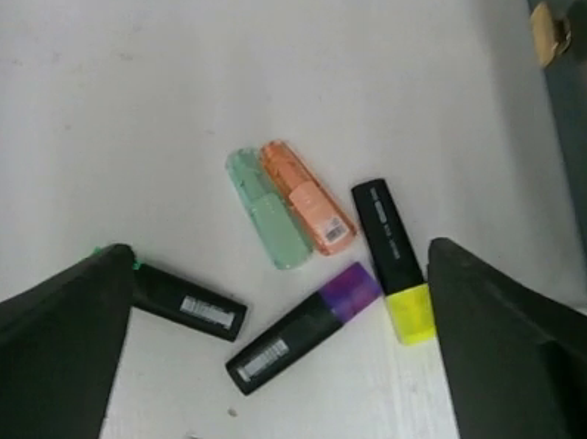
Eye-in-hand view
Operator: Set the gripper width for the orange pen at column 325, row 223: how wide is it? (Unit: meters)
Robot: 0.024 meters.
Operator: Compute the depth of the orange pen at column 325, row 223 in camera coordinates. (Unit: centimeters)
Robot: 36.7 centimeters.
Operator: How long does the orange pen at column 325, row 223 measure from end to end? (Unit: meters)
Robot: 0.084 meters.
